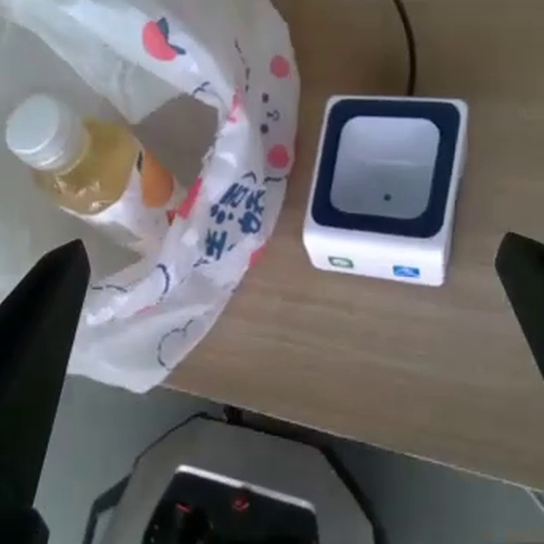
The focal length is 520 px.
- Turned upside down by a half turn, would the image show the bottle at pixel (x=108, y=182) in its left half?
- No
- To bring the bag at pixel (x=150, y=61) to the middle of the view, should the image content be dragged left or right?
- Right
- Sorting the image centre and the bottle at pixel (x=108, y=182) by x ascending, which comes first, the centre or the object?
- The object
